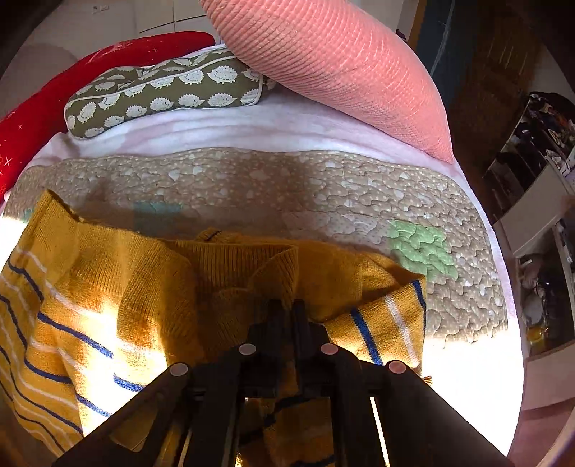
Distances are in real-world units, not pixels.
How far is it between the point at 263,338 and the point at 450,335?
0.535ft

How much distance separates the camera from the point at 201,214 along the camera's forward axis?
0.608ft

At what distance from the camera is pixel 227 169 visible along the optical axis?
21.9 centimetres

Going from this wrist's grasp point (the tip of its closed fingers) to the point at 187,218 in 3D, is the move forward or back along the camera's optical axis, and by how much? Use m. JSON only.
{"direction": "forward", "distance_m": 0.053}

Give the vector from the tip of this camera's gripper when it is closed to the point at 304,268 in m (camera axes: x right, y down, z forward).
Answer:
(0.011, -0.023, 0.002)

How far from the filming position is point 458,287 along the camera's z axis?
0.16 meters

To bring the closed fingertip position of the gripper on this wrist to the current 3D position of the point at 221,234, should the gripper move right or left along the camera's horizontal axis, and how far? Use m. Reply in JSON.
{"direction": "left", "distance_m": 0.043}

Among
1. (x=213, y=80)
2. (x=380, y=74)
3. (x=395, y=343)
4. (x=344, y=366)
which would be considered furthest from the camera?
(x=213, y=80)

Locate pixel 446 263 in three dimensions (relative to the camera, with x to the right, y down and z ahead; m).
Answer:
(0.158, 0.017, 0.174)

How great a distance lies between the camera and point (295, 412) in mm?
87

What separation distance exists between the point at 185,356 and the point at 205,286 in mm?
41

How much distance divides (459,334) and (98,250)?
0.946 ft

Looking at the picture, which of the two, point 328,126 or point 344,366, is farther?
point 328,126

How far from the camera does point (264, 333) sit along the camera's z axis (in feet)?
0.28

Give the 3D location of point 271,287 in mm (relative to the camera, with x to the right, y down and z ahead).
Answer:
(-7, 21, 116)

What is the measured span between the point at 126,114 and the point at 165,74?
95 mm

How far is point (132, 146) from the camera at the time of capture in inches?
9.43

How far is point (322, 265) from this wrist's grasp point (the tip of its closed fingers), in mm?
34

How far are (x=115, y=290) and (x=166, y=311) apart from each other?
0.04m

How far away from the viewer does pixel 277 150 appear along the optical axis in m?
0.24

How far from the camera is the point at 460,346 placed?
13.2 centimetres

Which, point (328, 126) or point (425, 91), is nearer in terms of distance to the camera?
point (425, 91)

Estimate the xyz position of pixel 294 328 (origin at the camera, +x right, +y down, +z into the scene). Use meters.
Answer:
(0.004, 0.036, 0.093)

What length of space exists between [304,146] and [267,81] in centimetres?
16.4

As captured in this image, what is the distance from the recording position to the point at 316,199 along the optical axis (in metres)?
0.20

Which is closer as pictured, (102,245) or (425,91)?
(102,245)

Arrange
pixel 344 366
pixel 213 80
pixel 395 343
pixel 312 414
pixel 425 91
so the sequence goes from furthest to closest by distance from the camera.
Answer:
pixel 213 80 → pixel 425 91 → pixel 395 343 → pixel 312 414 → pixel 344 366
